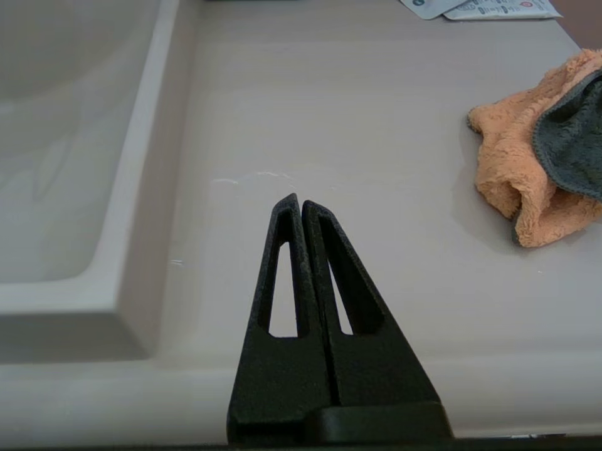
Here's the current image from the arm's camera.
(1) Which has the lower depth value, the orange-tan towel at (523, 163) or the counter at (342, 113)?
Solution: the orange-tan towel
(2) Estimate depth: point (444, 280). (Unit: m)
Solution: 0.25 meters
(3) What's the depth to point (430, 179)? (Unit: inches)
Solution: 12 inches
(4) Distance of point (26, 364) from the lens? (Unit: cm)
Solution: 21 centimeters
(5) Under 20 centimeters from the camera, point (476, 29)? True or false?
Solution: false
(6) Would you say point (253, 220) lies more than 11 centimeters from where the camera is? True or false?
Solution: true
